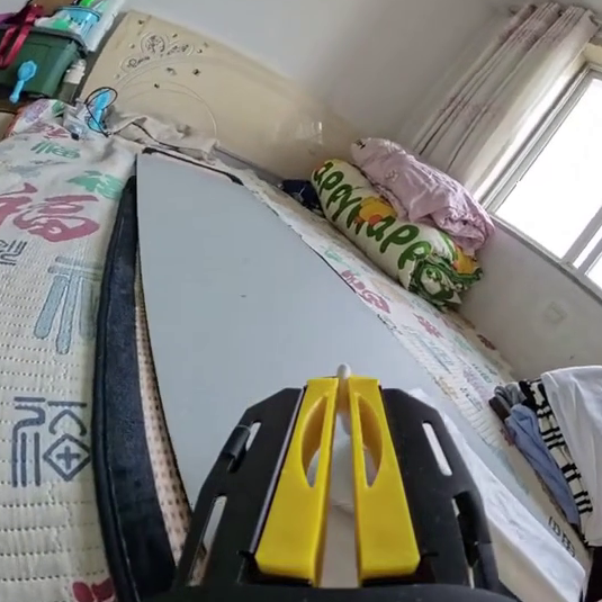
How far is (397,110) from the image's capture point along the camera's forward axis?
2.729 metres

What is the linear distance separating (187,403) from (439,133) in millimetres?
2931

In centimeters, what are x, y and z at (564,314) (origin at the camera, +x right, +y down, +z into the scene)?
(159.4, -0.2, 152.3)

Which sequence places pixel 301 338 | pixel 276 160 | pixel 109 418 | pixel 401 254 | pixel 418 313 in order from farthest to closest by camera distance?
pixel 276 160 > pixel 401 254 > pixel 418 313 > pixel 301 338 > pixel 109 418

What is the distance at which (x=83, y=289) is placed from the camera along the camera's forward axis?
0.397m

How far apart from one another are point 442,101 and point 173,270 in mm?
2950

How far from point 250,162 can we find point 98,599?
268.7cm

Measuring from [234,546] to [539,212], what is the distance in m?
2.848

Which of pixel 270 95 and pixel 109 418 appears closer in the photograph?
pixel 109 418

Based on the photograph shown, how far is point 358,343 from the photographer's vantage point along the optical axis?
2.085 feet

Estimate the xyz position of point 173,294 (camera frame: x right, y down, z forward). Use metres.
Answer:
(-0.192, -0.016, 0.466)

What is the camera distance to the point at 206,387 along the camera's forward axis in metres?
0.338

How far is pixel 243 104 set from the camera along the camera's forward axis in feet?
7.232

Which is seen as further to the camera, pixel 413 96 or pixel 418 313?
pixel 413 96

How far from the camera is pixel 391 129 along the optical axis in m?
2.805

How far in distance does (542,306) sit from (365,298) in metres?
1.448

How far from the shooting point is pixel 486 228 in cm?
187.0

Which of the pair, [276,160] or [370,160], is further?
[276,160]

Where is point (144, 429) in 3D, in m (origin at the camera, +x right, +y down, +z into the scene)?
(-0.149, 0.111, 0.259)

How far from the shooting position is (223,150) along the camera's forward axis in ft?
7.579

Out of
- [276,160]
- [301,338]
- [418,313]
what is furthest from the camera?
[276,160]

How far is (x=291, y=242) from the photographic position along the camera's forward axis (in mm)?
1062

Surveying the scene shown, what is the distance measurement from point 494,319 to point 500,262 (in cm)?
39.6
